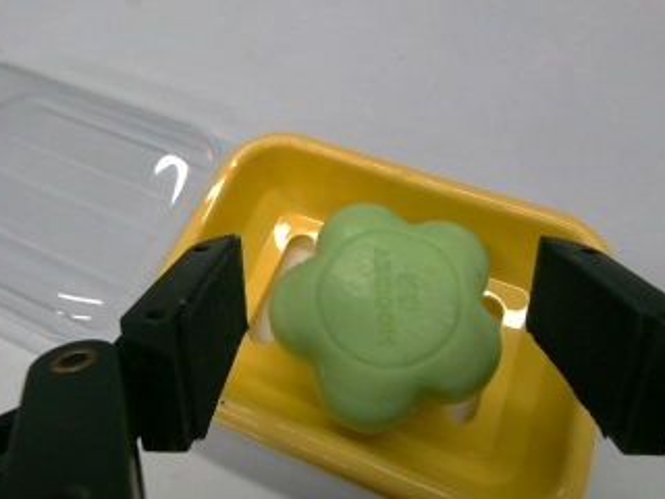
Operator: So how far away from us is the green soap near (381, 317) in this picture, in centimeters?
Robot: 11.8 cm from the camera.
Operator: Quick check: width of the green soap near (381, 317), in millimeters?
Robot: Around 60 mm, I'd say.
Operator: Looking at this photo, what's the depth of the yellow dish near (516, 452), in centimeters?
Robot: About 13.1 cm from the camera.
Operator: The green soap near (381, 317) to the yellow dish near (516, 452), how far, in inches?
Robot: That's roughly 2.4 in.
